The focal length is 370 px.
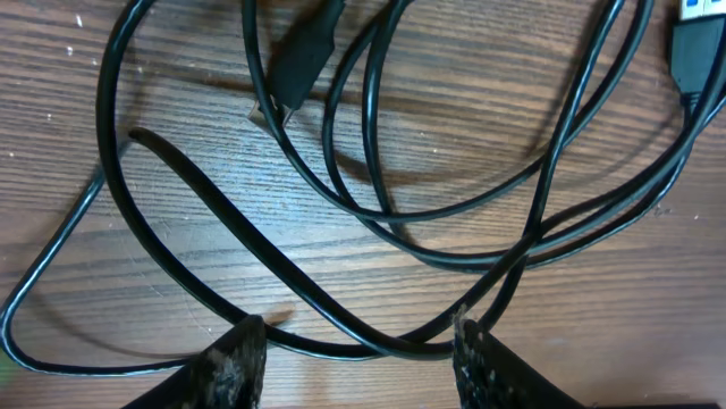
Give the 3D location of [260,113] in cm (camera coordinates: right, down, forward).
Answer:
(-3.9, -3.4, 13.7)

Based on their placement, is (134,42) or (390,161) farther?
(390,161)

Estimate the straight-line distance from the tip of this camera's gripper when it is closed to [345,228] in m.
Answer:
0.084

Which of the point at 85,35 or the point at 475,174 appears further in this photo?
the point at 475,174

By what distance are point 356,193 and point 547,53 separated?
0.301 ft

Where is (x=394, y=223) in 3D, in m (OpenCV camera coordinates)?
(0.014, 0.008, 0.177)

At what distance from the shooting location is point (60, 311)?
0.190m

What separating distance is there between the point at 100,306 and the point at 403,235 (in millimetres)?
162

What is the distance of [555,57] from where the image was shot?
135 millimetres

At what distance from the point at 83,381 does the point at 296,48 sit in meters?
0.248

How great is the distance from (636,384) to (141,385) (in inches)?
15.66

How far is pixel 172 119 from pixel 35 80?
0.140 feet

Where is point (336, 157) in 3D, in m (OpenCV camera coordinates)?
(-0.011, -0.020, 0.152)

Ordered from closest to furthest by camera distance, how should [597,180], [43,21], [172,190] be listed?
[43,21] < [172,190] < [597,180]

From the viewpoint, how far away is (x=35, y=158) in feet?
0.453

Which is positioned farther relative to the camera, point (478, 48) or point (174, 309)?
point (174, 309)

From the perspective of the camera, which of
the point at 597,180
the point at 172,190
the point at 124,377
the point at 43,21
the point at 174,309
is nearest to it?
the point at 43,21

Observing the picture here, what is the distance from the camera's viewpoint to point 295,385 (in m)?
0.259

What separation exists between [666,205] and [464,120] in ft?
0.418

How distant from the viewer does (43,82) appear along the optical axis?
122mm

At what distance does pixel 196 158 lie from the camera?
0.145 m

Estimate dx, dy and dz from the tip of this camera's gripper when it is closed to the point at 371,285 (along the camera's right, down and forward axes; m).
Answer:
(0.005, 0.010, 0.107)

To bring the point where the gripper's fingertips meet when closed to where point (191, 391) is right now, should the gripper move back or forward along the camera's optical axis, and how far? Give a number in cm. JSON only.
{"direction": "back", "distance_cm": 3.7}

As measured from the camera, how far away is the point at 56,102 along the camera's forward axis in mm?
127

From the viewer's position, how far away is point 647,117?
155 millimetres

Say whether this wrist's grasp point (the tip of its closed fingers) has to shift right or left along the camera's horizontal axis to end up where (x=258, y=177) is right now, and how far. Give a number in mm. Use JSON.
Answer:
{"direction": "left", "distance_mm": 43}

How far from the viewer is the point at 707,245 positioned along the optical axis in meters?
0.213
